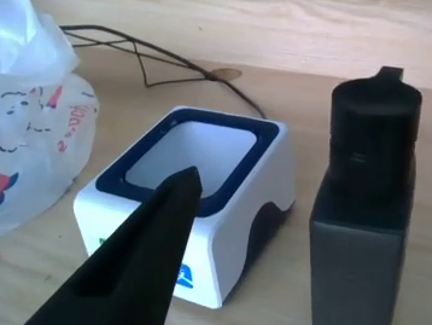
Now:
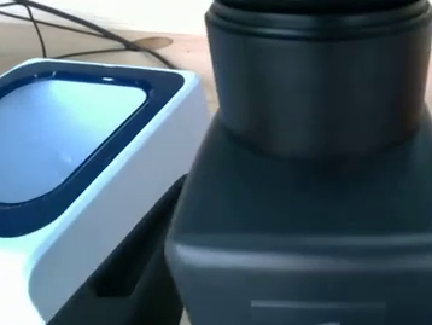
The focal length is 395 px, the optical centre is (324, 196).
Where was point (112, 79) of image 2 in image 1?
[233, 124]
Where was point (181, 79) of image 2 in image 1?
[277, 128]
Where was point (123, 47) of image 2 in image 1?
[203, 77]
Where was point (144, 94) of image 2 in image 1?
[255, 137]
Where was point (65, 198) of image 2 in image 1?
[223, 199]
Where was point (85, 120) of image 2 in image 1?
[221, 151]
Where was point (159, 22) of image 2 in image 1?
[232, 57]
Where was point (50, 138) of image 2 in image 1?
[203, 161]
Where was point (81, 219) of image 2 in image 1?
[232, 210]
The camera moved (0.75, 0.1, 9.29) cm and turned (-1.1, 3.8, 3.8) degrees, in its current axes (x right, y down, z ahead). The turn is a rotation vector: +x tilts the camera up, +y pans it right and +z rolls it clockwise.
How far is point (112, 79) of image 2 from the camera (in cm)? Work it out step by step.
In image 1: (233, 124)
Lens distortion: small
With the camera's turn undone = (233, 124) rotated by (1.1, -3.8, -3.8) degrees = (200, 122)
Parallax in x = 200 - 112 = 88 px
Pixels from centre = 200 - 324 = -124 px
Depth = (focal length * move right - pixels from centre * move ahead) / parallax = (395 * 0.75 - (-124) * 9.29) / 88 = (296.25 - (-1151.96)) / 88 = 1448.21 / 88 = 16.5 cm
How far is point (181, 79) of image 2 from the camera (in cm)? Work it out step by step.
In image 1: (277, 128)
Lens distortion: small
With the camera's turn undone = (277, 128) rotated by (1.1, -3.8, -3.8) degrees = (245, 124)
Parallax in x = 245 - 181 = 64 px
Pixels from centre = 245 - 324 = -79 px
Depth = (focal length * move right - pixels from centre * move ahead) / parallax = (395 * 0.75 - (-79) * 9.29) / 64 = (296.25 - (-733.91)) / 64 = 1030.16 / 64 = 16.1 cm
